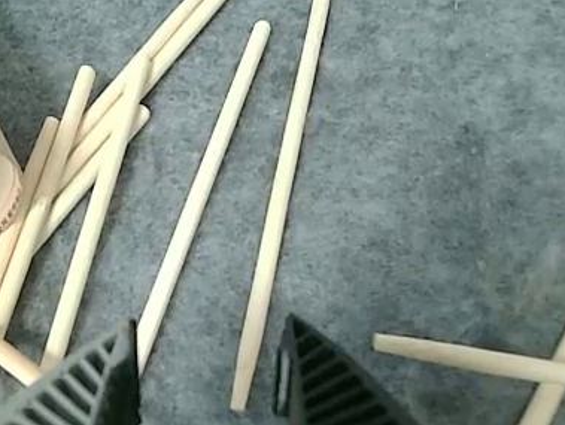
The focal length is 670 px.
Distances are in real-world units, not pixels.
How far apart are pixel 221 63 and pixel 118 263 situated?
76mm

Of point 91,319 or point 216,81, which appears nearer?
point 91,319

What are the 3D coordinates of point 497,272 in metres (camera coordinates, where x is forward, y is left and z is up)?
(0.188, -0.057, -0.016)

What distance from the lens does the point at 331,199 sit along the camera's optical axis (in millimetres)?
200

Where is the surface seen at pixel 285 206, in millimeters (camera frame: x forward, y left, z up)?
(196, -1, 2)

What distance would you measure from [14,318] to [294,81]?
0.11 metres

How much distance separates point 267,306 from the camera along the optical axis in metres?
0.18

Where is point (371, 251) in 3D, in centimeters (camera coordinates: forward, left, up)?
(19.2, -2.5, -1.1)

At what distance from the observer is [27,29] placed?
234 millimetres

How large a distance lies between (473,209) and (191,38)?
0.345 ft

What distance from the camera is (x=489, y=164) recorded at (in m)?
0.20

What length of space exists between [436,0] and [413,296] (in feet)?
0.34

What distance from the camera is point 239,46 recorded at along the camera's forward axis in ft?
0.74

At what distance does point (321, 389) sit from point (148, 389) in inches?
3.15

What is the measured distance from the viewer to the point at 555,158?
0.669 feet

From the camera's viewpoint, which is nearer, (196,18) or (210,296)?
(210,296)

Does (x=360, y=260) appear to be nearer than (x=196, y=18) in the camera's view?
Yes

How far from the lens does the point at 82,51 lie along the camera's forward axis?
0.23 m

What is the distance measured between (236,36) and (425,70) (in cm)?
6.2

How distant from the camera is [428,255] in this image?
0.19 metres

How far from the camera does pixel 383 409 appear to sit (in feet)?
0.34
